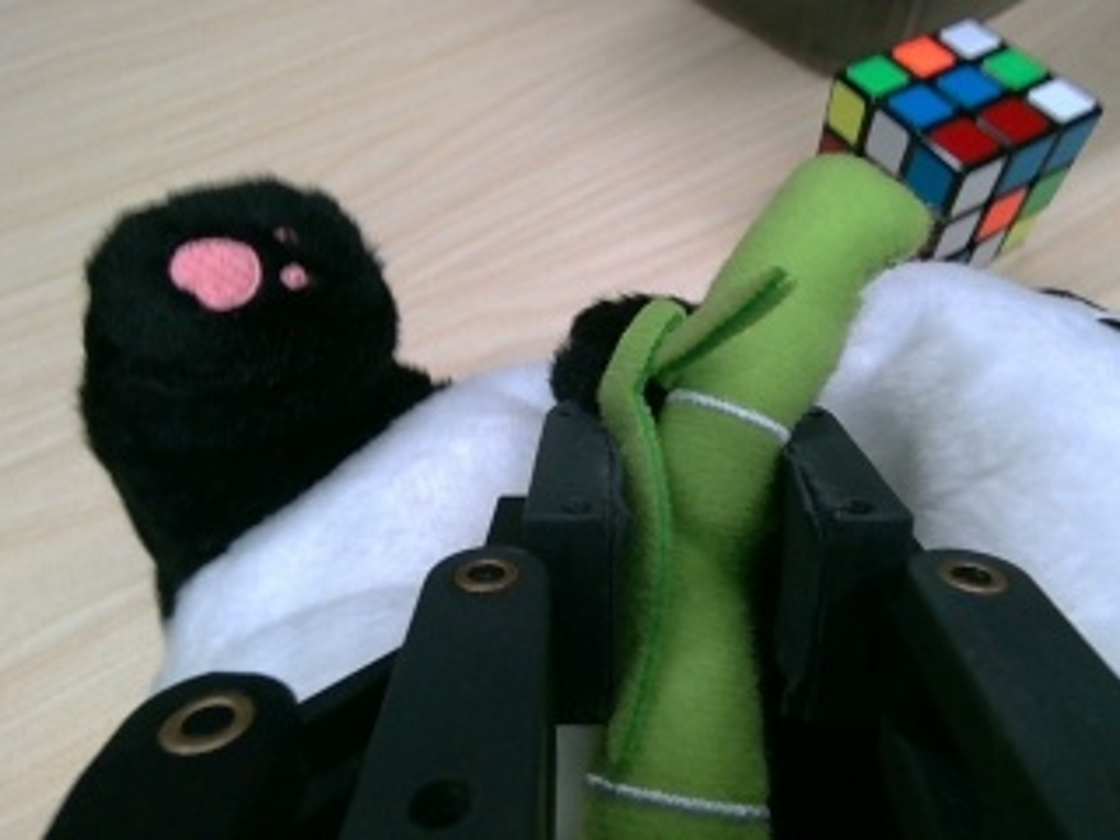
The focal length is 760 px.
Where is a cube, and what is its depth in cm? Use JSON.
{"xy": [950, 110], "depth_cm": 22.1}
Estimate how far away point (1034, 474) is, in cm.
9.4
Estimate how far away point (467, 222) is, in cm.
28.3
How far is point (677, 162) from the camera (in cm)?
29.7
